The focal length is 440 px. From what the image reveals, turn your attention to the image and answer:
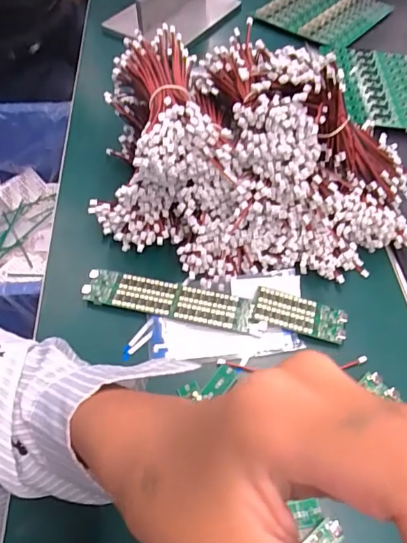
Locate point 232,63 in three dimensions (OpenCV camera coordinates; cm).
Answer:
(2.8, -20.2, 41.8)

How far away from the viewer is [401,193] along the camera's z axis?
41.9 centimetres

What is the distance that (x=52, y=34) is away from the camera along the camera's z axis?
0.830 meters

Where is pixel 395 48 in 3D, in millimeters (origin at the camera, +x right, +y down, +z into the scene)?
(308, -357, 672)

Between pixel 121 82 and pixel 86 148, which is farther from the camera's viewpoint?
pixel 86 148

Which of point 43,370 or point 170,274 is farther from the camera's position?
point 170,274

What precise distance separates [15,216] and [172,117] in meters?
0.617

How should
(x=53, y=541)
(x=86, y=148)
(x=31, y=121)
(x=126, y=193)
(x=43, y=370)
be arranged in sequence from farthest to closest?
(x=31, y=121) → (x=86, y=148) → (x=126, y=193) → (x=53, y=541) → (x=43, y=370)

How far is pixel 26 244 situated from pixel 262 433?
785 mm

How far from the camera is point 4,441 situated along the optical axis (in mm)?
255

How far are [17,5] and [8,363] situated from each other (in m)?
0.776

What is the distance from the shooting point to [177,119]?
34.8cm

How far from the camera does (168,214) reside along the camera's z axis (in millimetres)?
434

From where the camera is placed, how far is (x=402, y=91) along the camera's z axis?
567mm

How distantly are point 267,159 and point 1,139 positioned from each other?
0.651 meters

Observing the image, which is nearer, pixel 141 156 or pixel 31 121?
pixel 141 156

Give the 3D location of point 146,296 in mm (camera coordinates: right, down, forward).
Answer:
(-52, 23, 414)

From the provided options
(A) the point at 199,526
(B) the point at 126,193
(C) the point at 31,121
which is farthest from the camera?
(C) the point at 31,121

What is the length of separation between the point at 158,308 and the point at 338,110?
245 mm

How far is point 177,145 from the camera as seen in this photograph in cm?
35.1

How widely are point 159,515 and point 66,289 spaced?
1.070 ft

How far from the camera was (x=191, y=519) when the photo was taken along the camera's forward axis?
0.116 m

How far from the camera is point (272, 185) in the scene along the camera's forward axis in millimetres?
372
